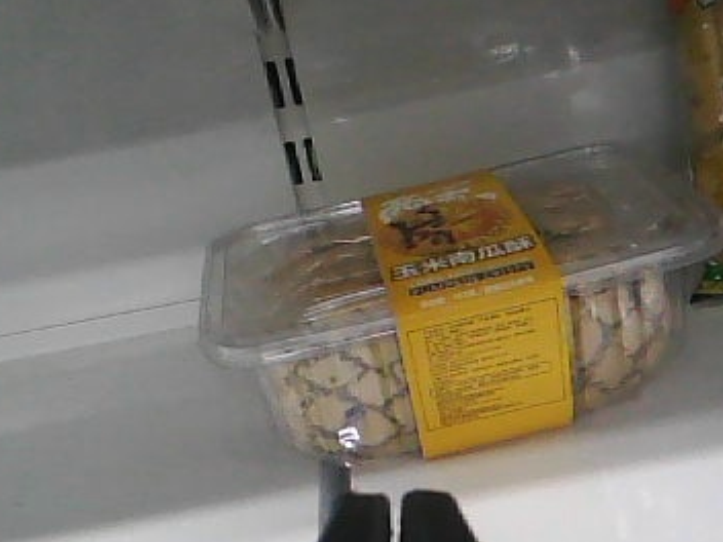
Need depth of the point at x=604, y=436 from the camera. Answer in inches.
18.0

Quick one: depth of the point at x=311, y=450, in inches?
18.6

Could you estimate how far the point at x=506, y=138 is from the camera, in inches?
24.2

